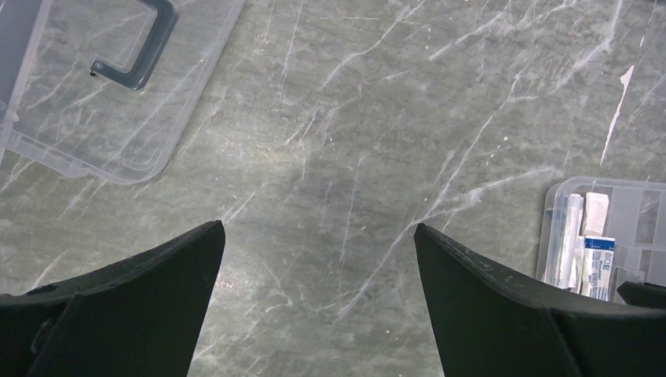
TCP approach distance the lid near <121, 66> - 17.2 cm.
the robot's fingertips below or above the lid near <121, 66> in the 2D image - Below.
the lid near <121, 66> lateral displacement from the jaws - Left by 17.0 cm.
